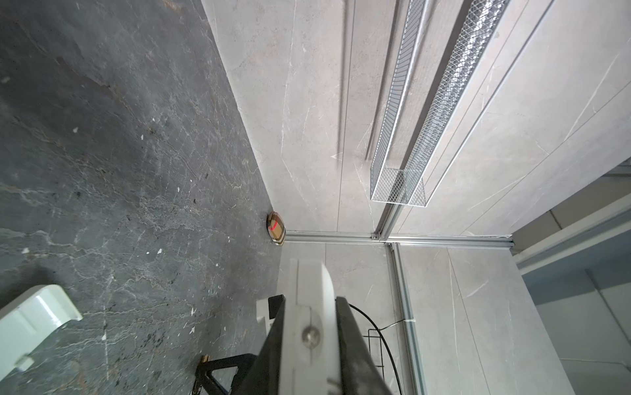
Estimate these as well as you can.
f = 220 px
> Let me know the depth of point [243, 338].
49.5 cm
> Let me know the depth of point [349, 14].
34.7 cm
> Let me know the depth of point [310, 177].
66.7 cm
